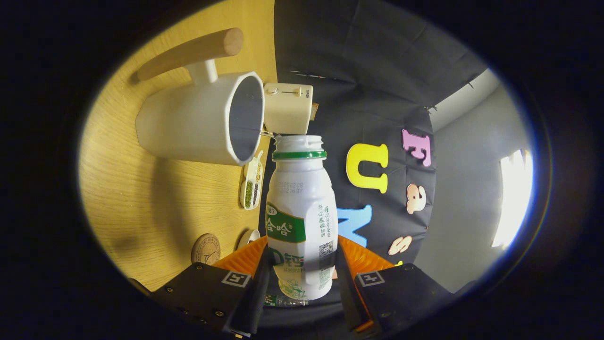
Point to a white boxy appliance.
column 288, row 107
